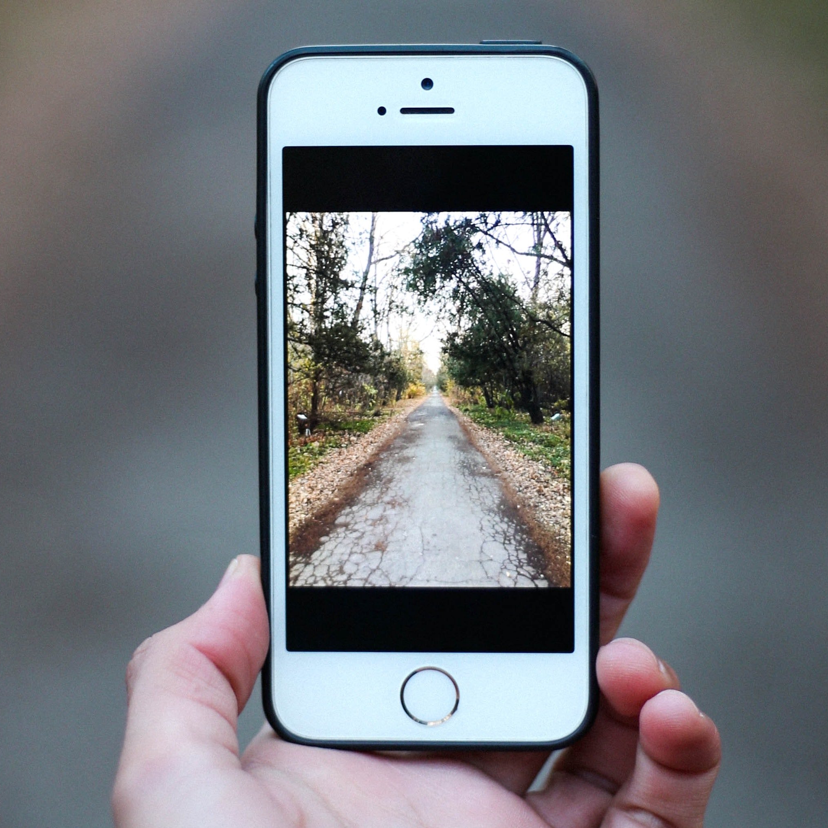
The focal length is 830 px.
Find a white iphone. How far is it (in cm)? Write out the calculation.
Position in the image: (428, 394)
Edges: (428, 46), (433, 746)
Apparent span = sqrt((433 - 428)^2 + (746 - 46)^2) = 700 px
Real span ≈ 12.7 cm
Depth = focal length * real span / apparent span = 830 * 12.7 / 700 = 15.1 cm
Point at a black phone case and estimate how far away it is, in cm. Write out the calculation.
Position in the image: (593, 364)
Edges: (436, 746), (441, 46)
Apparent span = sqrt((441 - 436)^2 + (746 - 46)^2) = 700 px
Real span ≈ 12.6 cm
Depth = focal length * real span / apparent span = 830 * 12.6 / 700 = 14.9 cm
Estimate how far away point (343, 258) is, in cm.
15.2
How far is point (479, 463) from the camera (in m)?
0.157
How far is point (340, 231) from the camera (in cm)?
15.2
